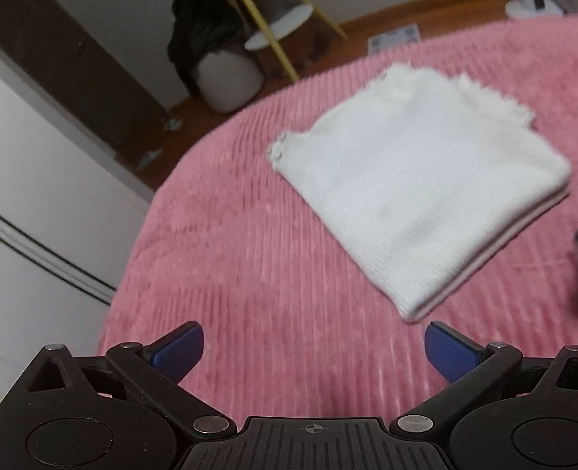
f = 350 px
<question>Compared with the yellow-legged side table at x=278, y=26, is the white ribbed knit garment at x=422, y=184 closer to the camera? Write 1 for yes and 0 for no.</question>
<answer>1</answer>
<question>Please report the distance between the lens and the pink ribbed bedspread at x=264, y=268. Measure in centimeters. Digits only.</question>
<answer>38</answer>
<question>distance camera the surface at x=545, y=87
Measure in centimeters. Digits only.</question>
<answer>28</answer>
<question>The surface at x=49, y=117 closer than 200 centimeters to the lens? Write 1 for yes and 0 for no.</question>
<answer>1</answer>
<question>Which of the two, the surface at x=95, y=251 or the surface at x=391, y=394, is further from the camera?</question>
<answer>surface at x=95, y=251</answer>
<question>Of the surface at x=545, y=468 and the surface at x=324, y=65, which one is farther from the camera?</question>
<answer>surface at x=324, y=65</answer>
<question>The surface at x=324, y=65 is how far from the surface at x=545, y=87? Measure in centimeters. Digits only.</question>
<answer>150</answer>
<question>Given 25 centimeters, is the surface at x=190, y=351 nearer the camera than that? Write 1 for yes and 0 for no.</question>
<answer>1</answer>
